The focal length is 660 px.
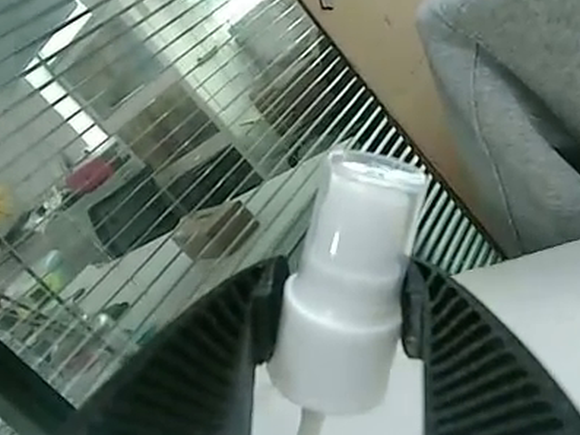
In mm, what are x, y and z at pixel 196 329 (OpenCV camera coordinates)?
(-14, 17, 106)

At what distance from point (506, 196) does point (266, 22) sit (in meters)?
0.61

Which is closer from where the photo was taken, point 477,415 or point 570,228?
point 477,415

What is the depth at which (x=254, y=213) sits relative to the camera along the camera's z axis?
90.1cm

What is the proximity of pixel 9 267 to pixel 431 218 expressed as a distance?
590mm

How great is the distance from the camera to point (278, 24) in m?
0.99

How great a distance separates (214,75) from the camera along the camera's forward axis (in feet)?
3.01

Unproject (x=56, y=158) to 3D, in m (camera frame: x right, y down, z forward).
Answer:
(-0.263, -0.068, 0.778)

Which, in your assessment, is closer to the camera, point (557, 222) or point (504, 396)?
point (504, 396)

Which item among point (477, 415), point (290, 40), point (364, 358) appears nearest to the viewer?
point (477, 415)

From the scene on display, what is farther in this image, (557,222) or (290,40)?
(290,40)

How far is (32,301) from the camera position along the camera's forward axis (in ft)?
2.38

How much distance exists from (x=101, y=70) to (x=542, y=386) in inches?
32.10

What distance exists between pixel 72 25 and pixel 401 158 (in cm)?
50.3

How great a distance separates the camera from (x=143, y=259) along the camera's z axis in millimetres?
805

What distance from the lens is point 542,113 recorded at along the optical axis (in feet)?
1.39

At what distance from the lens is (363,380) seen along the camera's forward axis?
0.12 meters

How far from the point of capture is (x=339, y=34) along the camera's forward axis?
95.6 centimetres

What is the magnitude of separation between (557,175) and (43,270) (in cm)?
54.5

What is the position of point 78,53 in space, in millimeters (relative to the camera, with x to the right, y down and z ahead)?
(-255, -200, 823)

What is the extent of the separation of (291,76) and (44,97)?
1.155 feet

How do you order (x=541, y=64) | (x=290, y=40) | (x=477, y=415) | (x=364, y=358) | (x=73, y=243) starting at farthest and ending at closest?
(x=290, y=40) > (x=73, y=243) > (x=541, y=64) > (x=364, y=358) > (x=477, y=415)

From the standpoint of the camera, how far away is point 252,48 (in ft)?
3.15
